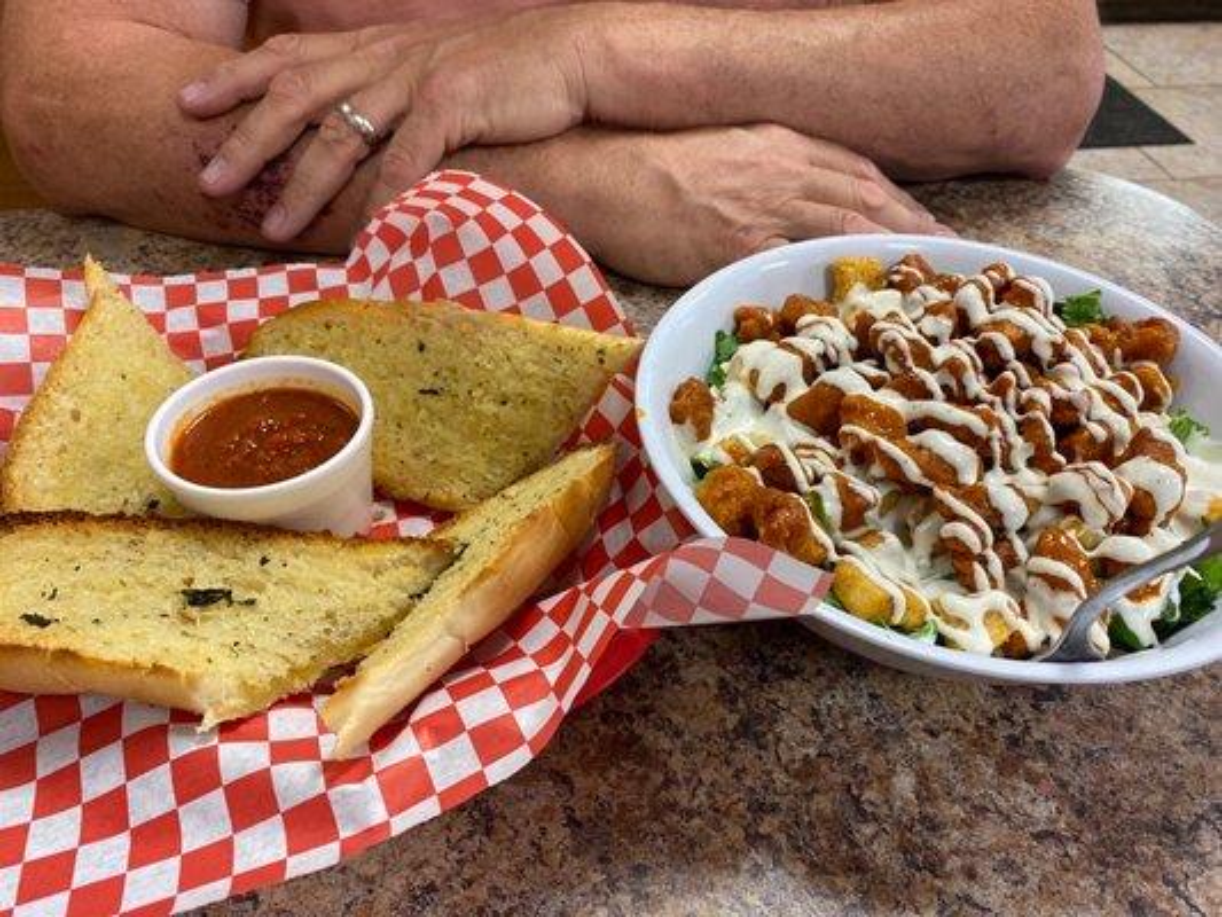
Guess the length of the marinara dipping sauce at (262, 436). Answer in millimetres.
58 millimetres
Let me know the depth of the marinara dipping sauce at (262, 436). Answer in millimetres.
506 millimetres
